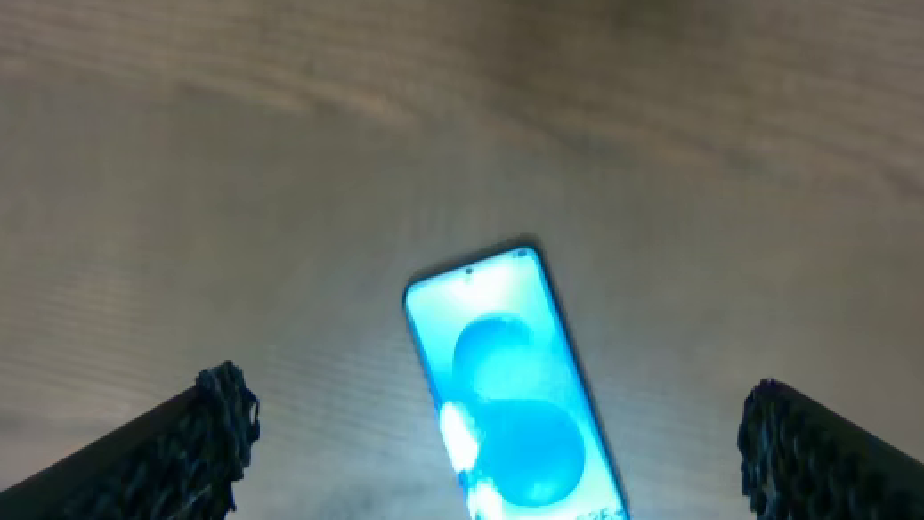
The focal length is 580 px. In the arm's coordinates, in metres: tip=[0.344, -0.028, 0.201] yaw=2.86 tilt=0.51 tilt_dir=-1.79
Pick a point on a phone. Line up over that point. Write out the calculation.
Phone: at (524, 444)
Spot straight below the gripper: (506, 299)
Gap right in the image ≈ 0.010 m
Gap up in the image ≈ -0.074 m
Image right, in the arm's axes = (cos(yaw), sin(yaw)) = (cos(2.86), sin(2.86)) = (-0.961, 0.278)
Image up, in the arm's axes = (-sin(yaw), cos(yaw)) = (-0.278, -0.961)
Move = gap right × image right + gap up × image up = 0.010 × (-0.961, 0.278) + (-0.074) × (-0.278, -0.961) = (0.011, 0.074) m
New position = tip + move = (0.344, -0.028) + (0.011, 0.074) = (0.355, 0.046) m
Distance to move = √(0.011² + 0.074²) = 0.075 m
Already lined up (within 0.02 m)? 0.075 ≥ 0.02, so no
